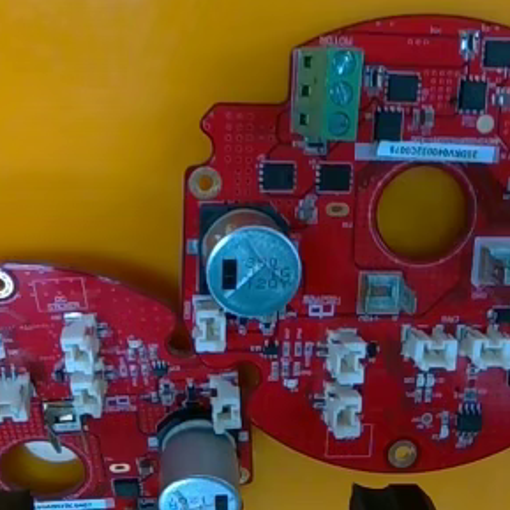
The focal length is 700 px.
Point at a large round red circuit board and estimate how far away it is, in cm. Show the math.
Pixel: (482, 106)
Endpoints: (410, 16), (410, 466)
Size in the image = 466 - 16 = 450 px
Real size ≈ 9.0 cm
Depth = focal length * real size / size in the image = 700 * 9.0 / 450 = 14.0 cm
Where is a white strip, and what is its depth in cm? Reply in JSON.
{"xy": [85, 503], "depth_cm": 15.7}
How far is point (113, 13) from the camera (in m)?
0.129
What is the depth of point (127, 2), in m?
0.129
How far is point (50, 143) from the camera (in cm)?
13.7
